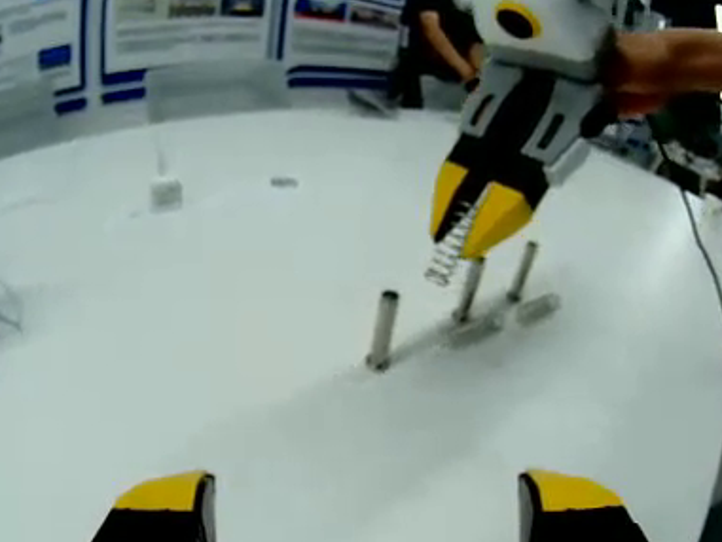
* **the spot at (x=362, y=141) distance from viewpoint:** 835 mm
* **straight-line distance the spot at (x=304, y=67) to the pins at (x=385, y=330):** 2389 mm
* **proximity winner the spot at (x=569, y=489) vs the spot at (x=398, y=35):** the spot at (x=569, y=489)
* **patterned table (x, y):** patterned table not found
